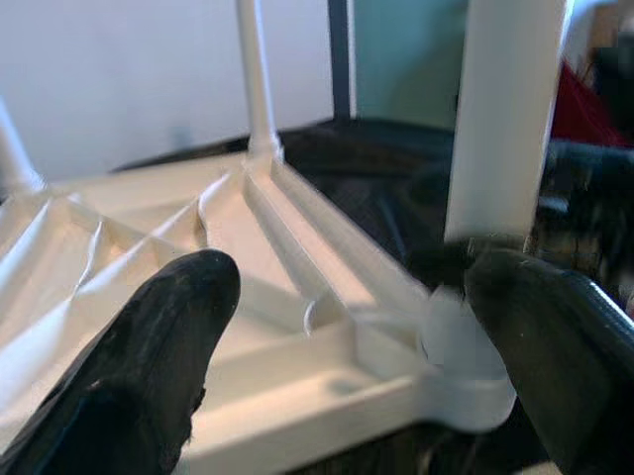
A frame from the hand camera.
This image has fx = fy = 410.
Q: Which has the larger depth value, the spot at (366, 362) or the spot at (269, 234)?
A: The spot at (269, 234)
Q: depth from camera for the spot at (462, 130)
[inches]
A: 6.3 in
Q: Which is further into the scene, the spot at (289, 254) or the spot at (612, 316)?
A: The spot at (289, 254)
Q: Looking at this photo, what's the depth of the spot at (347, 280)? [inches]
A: 11.1 in
